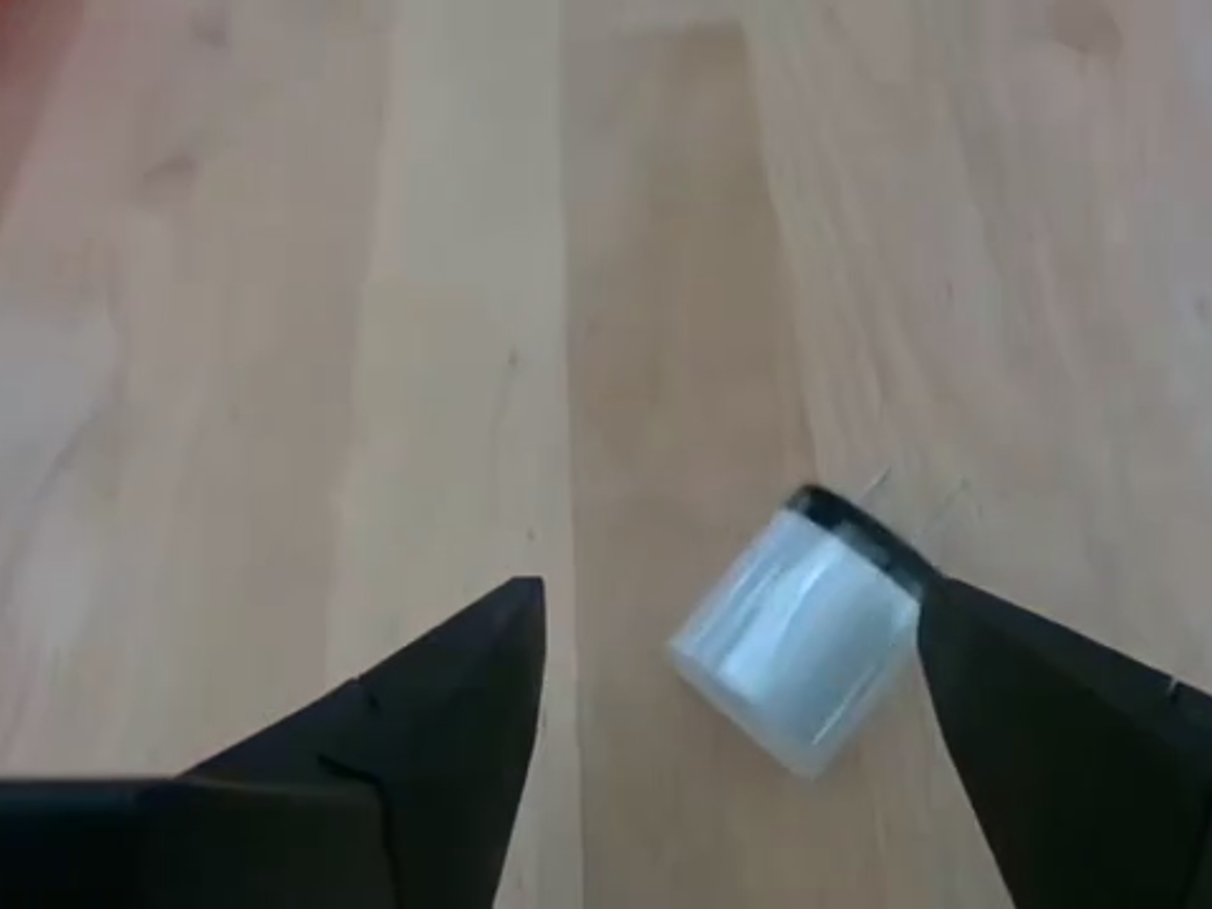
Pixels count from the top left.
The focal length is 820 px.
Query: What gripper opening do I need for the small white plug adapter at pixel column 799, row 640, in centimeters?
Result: About 3.6 centimeters, judging by the image.
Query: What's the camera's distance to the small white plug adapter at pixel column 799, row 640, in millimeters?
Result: Maybe 116 millimeters.
